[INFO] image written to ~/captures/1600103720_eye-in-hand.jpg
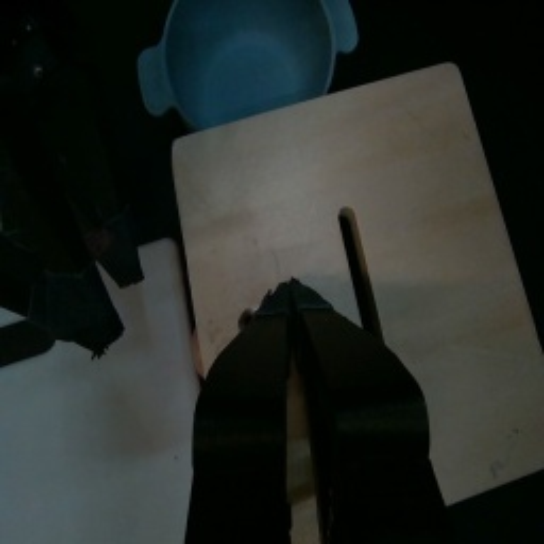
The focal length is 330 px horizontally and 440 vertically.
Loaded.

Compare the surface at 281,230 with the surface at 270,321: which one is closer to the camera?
surface at 270,321
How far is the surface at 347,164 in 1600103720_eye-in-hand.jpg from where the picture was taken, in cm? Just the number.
14.9
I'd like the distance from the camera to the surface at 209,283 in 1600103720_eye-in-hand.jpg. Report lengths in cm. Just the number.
14.1
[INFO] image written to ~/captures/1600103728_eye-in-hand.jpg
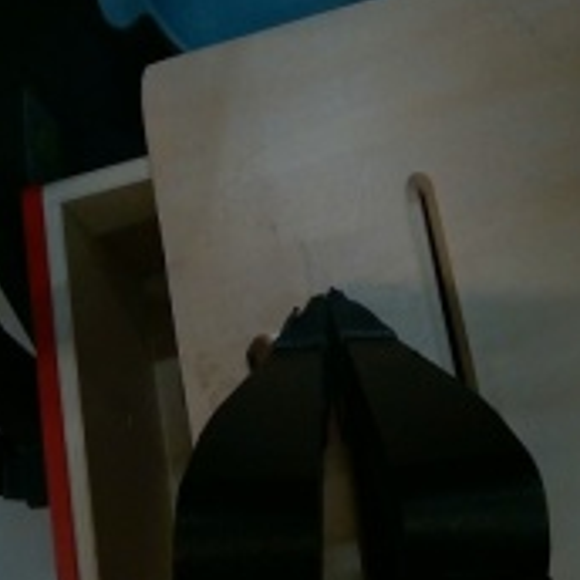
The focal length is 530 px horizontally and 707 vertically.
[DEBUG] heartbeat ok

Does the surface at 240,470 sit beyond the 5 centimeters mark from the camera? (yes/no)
yes
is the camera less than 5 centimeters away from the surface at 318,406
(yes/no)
no
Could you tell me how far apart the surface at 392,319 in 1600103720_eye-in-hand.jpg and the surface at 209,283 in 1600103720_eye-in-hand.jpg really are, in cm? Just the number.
7.9
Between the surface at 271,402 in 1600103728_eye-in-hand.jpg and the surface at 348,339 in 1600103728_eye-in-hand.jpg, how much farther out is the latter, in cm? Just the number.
2.2
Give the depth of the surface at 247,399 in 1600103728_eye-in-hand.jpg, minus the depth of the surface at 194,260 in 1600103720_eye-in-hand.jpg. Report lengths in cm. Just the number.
-4.7
